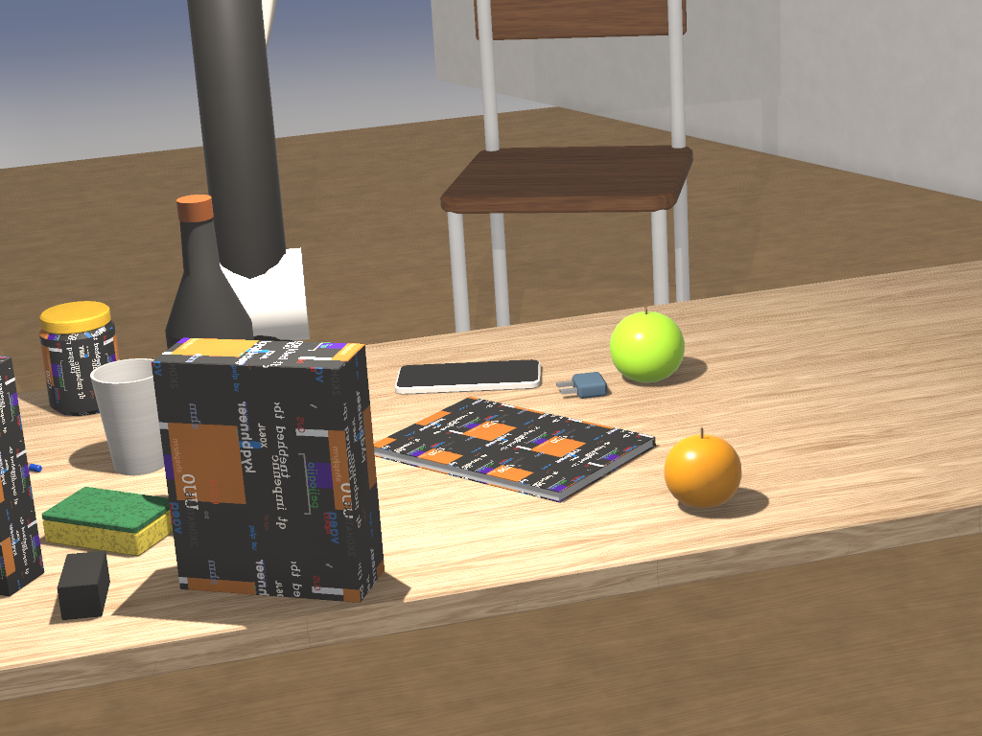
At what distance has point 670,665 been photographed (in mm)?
2671

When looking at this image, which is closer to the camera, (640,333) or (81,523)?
(81,523)

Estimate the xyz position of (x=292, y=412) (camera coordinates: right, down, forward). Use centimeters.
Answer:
(-15.7, 3.5, 148.3)

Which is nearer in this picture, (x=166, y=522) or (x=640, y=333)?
(x=166, y=522)

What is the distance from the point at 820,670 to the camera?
2.632 metres

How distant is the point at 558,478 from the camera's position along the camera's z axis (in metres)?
1.720

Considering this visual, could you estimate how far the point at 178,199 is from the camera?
1605mm

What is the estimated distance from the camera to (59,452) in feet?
6.203

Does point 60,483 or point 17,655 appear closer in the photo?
point 17,655

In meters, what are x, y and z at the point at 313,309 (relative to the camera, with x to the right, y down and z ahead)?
(-0.420, -0.139, 4.411)

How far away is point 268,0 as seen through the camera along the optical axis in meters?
2.228

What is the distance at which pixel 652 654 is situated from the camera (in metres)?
2.707

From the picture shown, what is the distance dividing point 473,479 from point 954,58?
138.86 inches

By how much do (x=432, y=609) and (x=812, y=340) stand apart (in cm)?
71.5

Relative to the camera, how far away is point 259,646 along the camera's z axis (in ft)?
4.943

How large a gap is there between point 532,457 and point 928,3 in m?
3.537

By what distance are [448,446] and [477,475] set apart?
7.2 cm
